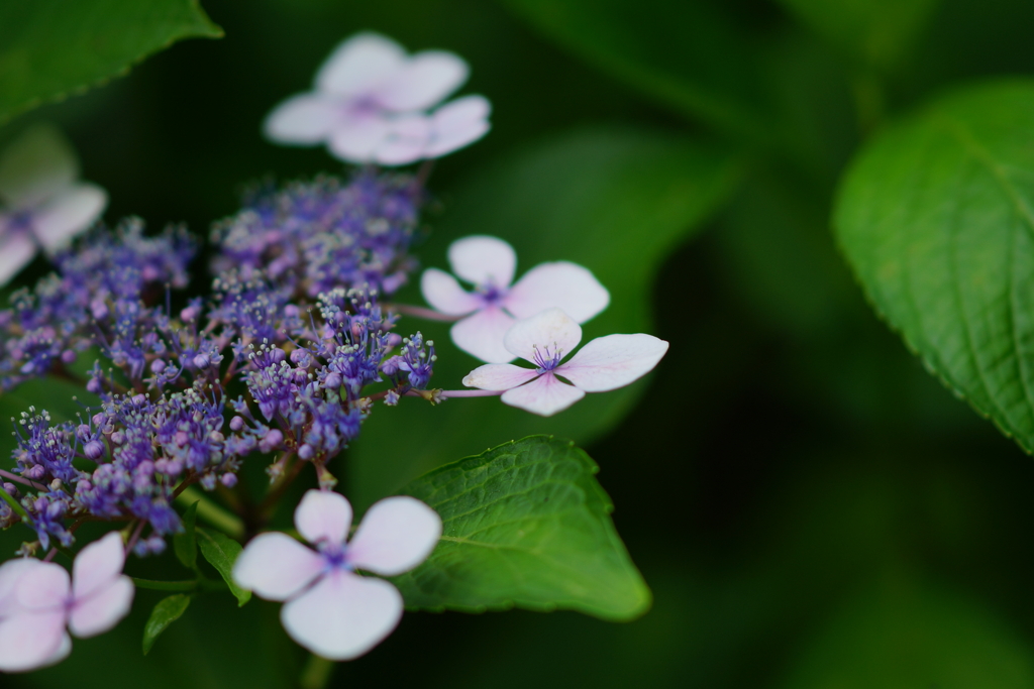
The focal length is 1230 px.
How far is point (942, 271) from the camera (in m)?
0.168
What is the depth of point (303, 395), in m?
0.143
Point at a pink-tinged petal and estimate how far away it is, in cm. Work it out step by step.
Pixel: (343, 614)
Opposite edges: (284, 627), (401, 602)
Apparent span = √((401 - 284)² + (627 - 602)²) = 120 px
Physical span ≈ 1.3 cm
Distance = focal length × physical span / apparent span = 1230 × 1.3 / 120 = 13.3 cm
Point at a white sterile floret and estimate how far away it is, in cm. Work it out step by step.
Pixel: (382, 105)
Opposite edges: (266, 118), (487, 101)
Apparent span = √((487 - 266)² + (118 - 101)²) = 222 px
Physical span ≈ 3.6 cm
Distance = focal length × physical span / apparent span = 1230 × 3.6 / 222 = 19.9 cm
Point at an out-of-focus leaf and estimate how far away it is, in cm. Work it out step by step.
Pixel: (550, 222)
Opposite edges: (364, 504), (668, 135)
Apparent span = √((668 - 364)² + (504 - 135)²) = 478 px
Physical span ≈ 7.7 cm
Distance = focal length × physical span / apparent span = 1230 × 7.7 / 478 = 19.8 cm
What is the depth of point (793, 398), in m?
0.246
